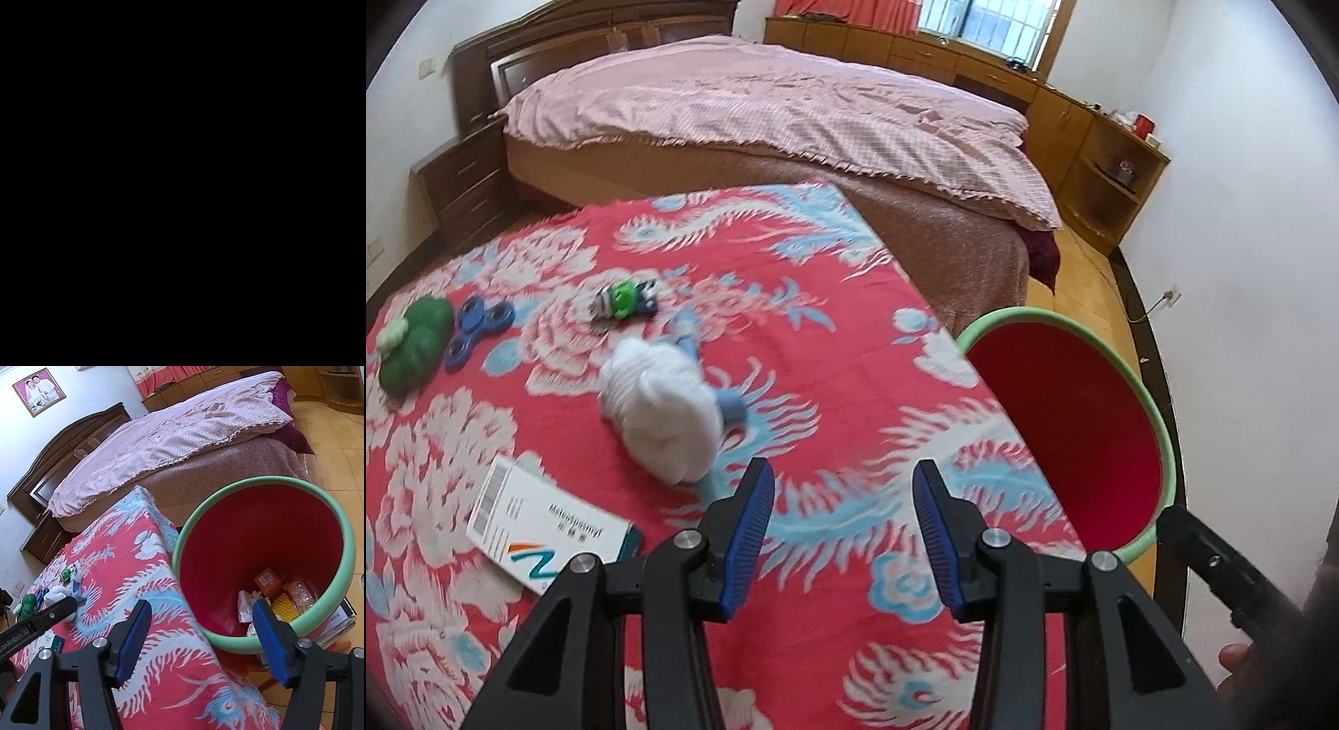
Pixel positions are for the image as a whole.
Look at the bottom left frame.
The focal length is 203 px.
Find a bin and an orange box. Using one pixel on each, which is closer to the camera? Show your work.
Bin: pixel (349, 549), depth ≈ 15.4 cm
Orange box: pixel (266, 583), depth ≈ 40.6 cm
Comparison: 15.4 < 40.6
Closer to the camera: bin
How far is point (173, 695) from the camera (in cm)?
13.6
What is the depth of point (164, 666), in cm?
15.7
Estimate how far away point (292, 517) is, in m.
0.297
